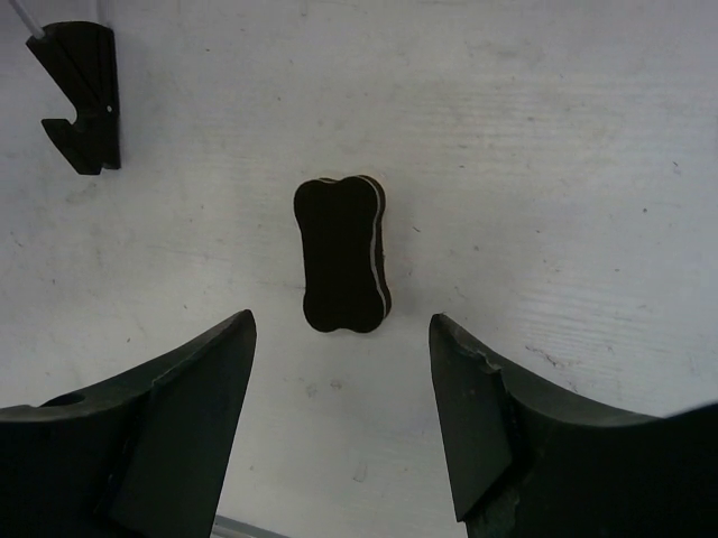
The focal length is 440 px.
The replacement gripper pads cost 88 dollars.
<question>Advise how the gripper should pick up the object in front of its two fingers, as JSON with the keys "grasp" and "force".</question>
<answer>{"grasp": "close the fingers on the two long sides, near the middle", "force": "gentle but firm"}</answer>
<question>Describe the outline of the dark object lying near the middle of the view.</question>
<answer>Bone-like, with rounded corners</answer>
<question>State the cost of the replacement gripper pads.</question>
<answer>The replacement gripper pads cost 88 dollars.</answer>
<question>Tell me how far into the scene the small black eraser block at <342, 252> sits, measured from the camera.</question>
<answer>approximately 198 mm</answer>
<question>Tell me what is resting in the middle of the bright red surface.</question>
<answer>The surface is whitish, not red; a black object rests there.</answer>
